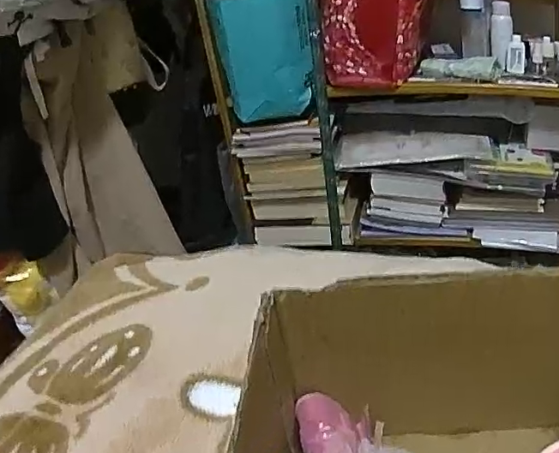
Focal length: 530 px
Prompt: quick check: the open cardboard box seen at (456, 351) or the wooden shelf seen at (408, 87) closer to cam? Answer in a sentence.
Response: That would be the open cardboard box.

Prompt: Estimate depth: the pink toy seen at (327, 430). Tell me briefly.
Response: 22.8 cm.

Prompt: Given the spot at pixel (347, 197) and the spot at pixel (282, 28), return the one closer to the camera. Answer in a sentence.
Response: I'd say the spot at pixel (282, 28).

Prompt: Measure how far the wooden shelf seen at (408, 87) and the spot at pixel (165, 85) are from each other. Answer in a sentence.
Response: The distance is about 50.4 cm.

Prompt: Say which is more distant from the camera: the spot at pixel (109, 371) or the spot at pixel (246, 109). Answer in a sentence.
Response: The spot at pixel (246, 109) is the more distant one.

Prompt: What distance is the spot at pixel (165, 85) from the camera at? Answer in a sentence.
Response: I'd say 109.6 cm.

